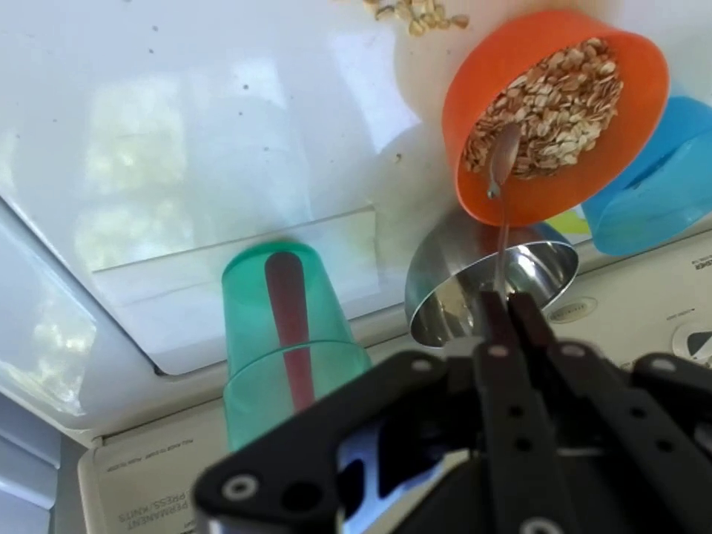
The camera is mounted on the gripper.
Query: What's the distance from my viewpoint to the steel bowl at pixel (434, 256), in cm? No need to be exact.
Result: 33
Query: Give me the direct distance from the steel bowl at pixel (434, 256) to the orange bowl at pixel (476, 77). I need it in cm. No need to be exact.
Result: 12
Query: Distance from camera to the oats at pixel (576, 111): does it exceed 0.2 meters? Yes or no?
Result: yes
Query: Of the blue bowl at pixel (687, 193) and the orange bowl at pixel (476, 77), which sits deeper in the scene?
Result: blue bowl
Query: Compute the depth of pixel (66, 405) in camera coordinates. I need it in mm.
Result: 411
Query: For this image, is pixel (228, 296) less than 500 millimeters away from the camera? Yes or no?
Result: yes
